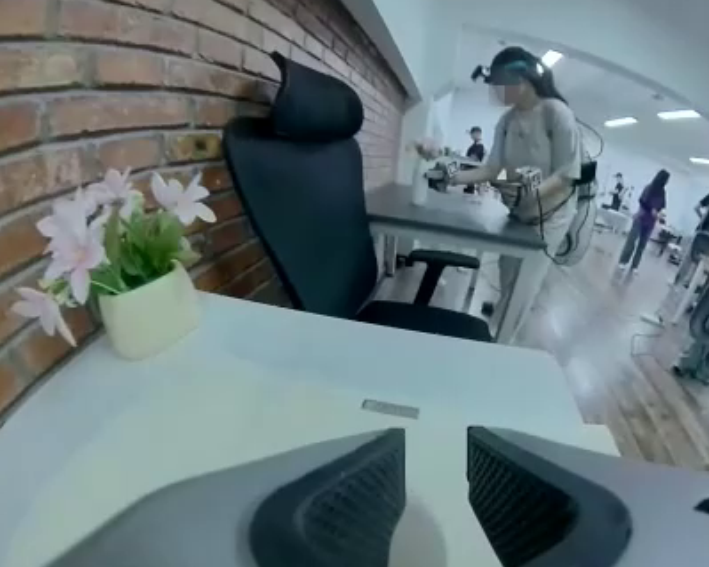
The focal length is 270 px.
How far back from the lens is the spot at (382,87)?
[A] 0.85 m
[B] 1.35 m
B

How far back from the lens is the spot at (308,279)?
[A] 2.12 m
[B] 0.60 m
[C] 1.12 m
B

How far back from the lens is the spot at (324,66)?
[A] 0.46 m
[B] 0.27 m
[C] 0.16 m
[D] 0.77 m
D

How far back from the lens is the spot at (624,263)?
[A] 3.75 m
[B] 2.42 m
B

How far back from the lens is the spot at (622,285)?
[A] 4.15 m
[B] 0.95 m
[C] 1.99 m
C

How far back from the lens is the spot at (208,335)?
[A] 0.33 m
[B] 0.23 m
A

